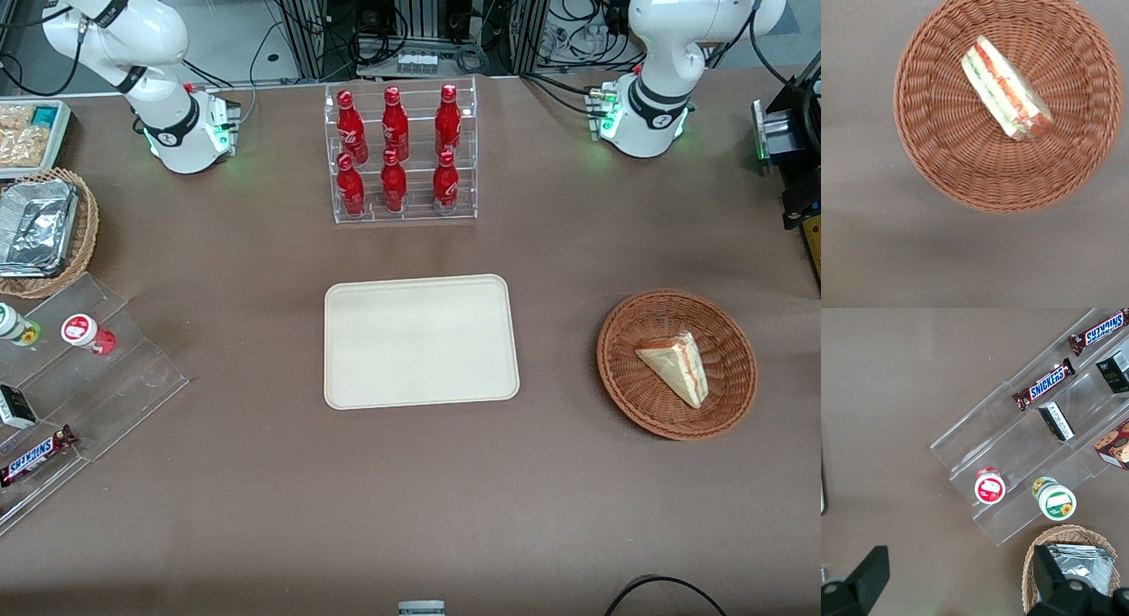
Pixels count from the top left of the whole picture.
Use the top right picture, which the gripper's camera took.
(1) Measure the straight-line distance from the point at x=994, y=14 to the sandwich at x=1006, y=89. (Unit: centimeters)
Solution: 12.4cm
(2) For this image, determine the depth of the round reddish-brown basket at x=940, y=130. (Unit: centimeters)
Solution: 60.9cm
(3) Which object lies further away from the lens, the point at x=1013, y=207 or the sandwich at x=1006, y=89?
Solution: the point at x=1013, y=207
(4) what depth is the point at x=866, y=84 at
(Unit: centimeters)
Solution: 61.6cm
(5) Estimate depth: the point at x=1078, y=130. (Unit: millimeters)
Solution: 587mm
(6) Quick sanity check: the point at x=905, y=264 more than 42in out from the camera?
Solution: no
